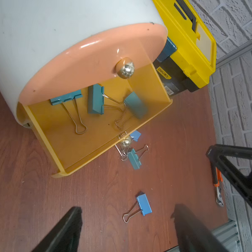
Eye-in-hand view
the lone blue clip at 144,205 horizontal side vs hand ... right
